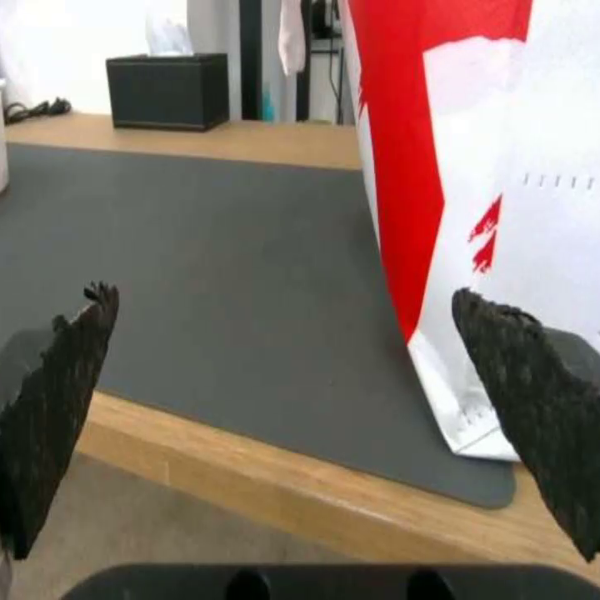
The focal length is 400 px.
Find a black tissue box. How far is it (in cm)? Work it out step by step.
Location: (158, 92)
Edges: (110, 95), (227, 91)
Size in the image = √((227 - 110)² + (95 - 91)²) = 117 px
Physical size ≈ 22.8 cm
Distance from the camera = focal length × physical size / size in the image = 400 × 22.8 / 117 = 77.9 cm
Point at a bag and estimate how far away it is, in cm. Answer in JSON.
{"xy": [506, 126], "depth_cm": 15.4}
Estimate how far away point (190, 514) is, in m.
1.207
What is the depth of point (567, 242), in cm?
15.9
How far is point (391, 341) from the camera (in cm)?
26.8
